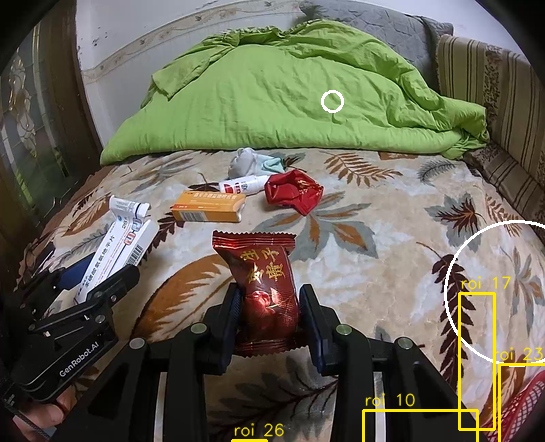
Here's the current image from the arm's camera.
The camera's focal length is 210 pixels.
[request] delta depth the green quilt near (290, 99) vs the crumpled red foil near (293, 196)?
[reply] 18.7 cm
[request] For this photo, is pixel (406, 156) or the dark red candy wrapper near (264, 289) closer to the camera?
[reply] the dark red candy wrapper near (264, 289)
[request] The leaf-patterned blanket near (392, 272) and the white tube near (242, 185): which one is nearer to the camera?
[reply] the leaf-patterned blanket
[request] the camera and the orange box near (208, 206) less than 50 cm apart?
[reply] yes
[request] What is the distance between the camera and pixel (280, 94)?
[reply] 46.6 cm
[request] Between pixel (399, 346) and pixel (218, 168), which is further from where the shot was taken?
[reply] pixel (218, 168)
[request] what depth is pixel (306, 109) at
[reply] 46.3 cm
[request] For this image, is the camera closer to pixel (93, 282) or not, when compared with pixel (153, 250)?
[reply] yes
